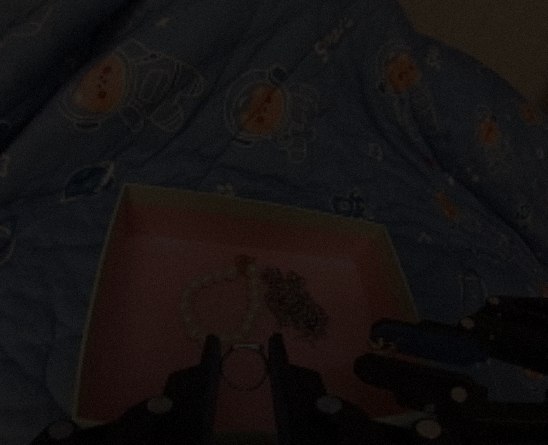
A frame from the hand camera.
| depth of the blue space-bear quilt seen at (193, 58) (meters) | 0.230 |
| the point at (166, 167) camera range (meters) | 0.271 |
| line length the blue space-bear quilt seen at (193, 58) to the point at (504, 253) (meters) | 0.500 |
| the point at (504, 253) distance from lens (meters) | 0.427 |
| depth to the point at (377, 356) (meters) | 0.127 |
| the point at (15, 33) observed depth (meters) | 0.162 |
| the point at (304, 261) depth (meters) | 0.265 |
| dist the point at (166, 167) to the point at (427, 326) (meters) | 0.233 |
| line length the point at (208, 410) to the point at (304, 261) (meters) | 0.195 |
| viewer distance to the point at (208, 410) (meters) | 0.076 |
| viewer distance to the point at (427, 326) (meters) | 0.139 |
